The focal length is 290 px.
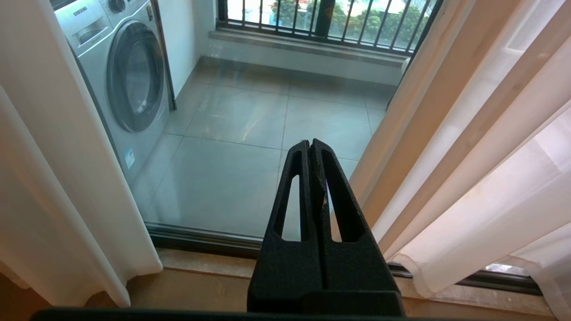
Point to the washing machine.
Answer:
[120,76]

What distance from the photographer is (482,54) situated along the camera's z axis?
0.435 meters
